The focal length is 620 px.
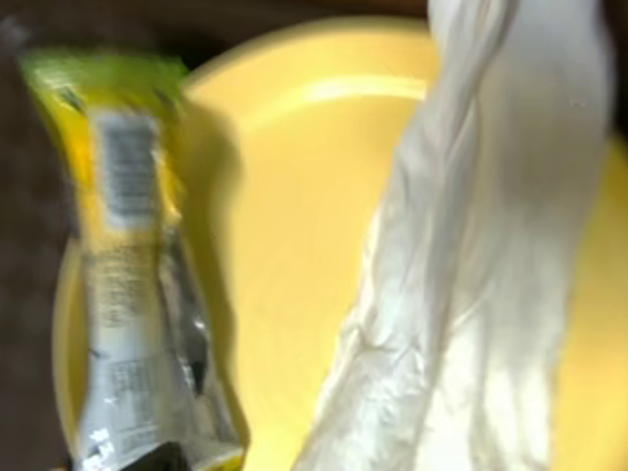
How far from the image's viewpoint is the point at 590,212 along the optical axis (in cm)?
16.5

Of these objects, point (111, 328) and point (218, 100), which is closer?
point (111, 328)

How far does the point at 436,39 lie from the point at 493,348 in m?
0.091

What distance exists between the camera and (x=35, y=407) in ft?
0.761

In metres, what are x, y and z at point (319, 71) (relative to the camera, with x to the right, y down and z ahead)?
(0.003, -0.050, 0.197)

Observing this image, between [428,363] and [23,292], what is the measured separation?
14.8 cm

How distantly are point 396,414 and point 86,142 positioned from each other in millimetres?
117

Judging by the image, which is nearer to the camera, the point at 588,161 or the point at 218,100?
the point at 588,161

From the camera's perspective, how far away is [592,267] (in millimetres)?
169

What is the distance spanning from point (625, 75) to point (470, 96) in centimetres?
5.3

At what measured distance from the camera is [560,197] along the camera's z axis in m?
0.166

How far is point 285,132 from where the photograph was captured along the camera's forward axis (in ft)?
0.681

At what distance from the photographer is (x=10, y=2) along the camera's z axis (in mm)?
250

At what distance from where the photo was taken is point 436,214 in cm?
17.9

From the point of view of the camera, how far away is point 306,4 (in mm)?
216

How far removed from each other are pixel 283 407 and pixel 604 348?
0.103 metres

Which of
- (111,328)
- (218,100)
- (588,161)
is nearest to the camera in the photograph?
(588,161)

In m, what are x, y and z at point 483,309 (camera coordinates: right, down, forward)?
(0.051, 0.022, 0.180)

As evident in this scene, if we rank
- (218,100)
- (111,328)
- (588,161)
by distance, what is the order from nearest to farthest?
(588,161)
(111,328)
(218,100)

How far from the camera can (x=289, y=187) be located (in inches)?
8.25

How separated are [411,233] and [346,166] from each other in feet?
0.116

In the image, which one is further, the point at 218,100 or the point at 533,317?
the point at 218,100

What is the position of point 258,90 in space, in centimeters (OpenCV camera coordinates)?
(-1.6, -4.5, 20.3)
